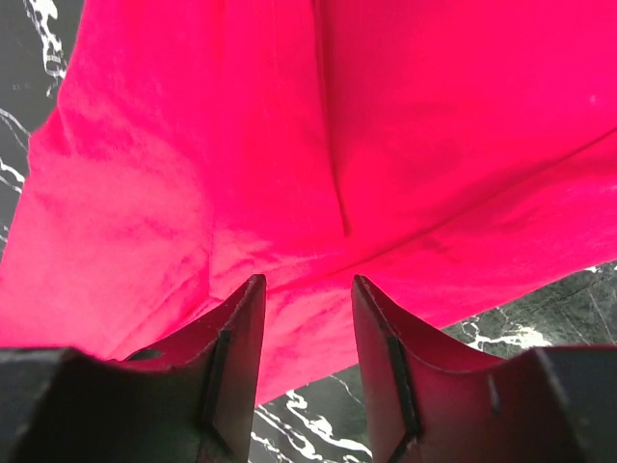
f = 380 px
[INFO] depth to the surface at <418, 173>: 15.7 centimeters
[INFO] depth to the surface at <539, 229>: 14.9 centimeters
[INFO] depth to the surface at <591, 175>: 13.5 centimeters
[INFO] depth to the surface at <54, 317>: 31.6 centimeters
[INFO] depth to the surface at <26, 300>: 31.6 centimeters
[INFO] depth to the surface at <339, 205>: 17.5 centimeters
